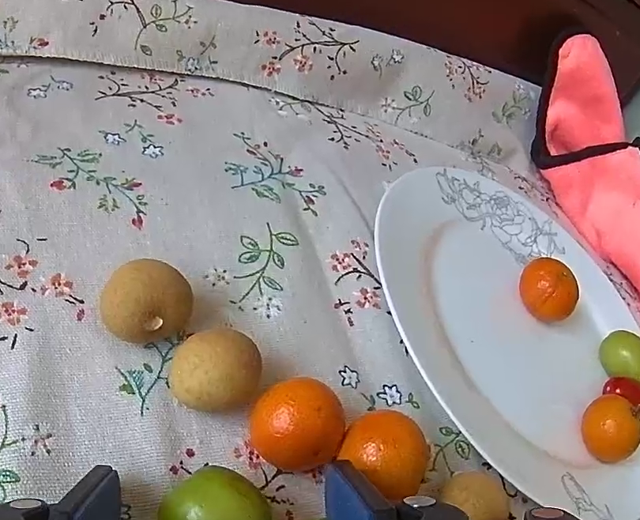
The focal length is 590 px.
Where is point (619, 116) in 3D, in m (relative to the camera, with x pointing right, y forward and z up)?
(0.233, 0.406, 0.115)

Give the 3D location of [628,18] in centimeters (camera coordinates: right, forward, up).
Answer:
(24.6, 39.0, 19.3)

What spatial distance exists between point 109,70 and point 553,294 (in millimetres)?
253

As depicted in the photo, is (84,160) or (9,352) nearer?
(9,352)

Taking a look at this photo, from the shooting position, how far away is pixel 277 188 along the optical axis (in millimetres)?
266

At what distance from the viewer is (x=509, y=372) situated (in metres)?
0.255

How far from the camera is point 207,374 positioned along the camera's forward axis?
0.171 m

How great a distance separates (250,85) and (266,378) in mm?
187

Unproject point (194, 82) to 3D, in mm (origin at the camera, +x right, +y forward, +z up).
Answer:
(-65, 305, 97)

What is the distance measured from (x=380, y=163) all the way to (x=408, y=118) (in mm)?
67

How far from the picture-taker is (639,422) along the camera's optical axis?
9.48 inches

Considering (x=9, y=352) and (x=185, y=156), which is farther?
(x=185, y=156)

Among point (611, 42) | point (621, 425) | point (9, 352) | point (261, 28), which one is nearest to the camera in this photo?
point (9, 352)

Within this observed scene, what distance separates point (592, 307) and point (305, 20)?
0.776ft

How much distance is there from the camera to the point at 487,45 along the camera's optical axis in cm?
39.5

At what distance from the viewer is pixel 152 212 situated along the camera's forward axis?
22.7 cm

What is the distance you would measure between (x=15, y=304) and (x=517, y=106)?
365mm

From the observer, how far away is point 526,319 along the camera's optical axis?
28.9 centimetres

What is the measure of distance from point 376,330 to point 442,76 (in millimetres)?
203

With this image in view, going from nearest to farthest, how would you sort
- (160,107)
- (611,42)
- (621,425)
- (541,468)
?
(541,468) → (621,425) → (160,107) → (611,42)

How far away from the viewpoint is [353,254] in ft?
0.851

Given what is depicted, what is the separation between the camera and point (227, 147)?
0.275 meters

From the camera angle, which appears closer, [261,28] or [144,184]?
[144,184]
